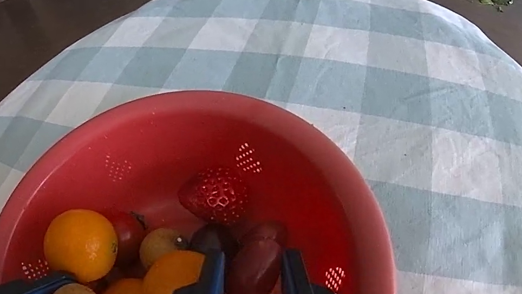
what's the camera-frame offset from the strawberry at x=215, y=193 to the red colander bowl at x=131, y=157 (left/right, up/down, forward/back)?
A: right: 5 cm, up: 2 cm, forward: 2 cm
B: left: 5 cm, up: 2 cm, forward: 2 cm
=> B
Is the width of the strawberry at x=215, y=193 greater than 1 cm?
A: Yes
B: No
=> A
